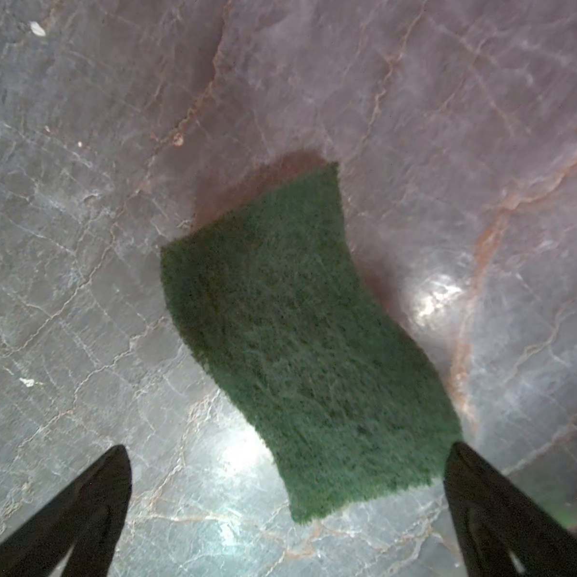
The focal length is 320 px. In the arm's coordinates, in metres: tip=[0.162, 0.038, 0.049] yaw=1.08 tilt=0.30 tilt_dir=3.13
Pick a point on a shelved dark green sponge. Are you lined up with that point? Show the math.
Shelved dark green sponge: pixel (326, 375)
Where the gripper would land: (294, 421)
Offset right in the image ≈ 0.010 m
Offset up in the image ≈ 0.017 m
Image right, in the arm's axes = (cos(yaw), sin(yaw)) = (cos(1.08), sin(1.08)) = (0.471, 0.882)
Image up, in the arm's axes = (-sin(yaw), cos(yaw)) = (-0.882, 0.471)
Move = offset right × image right + offset up × image up = 0.010 × (0.471, 0.882) + 0.017 × (-0.882, 0.471) = (-0.010, 0.017) m
Goal = tip + move = (0.162, 0.038) + (-0.010, 0.017) = (0.152, 0.055) m
Length of the move = √((-0.010)² + 0.017²) = 0.01972 m
Lined up (within 0.02 m)? 0.01972 < 0.02, so yes
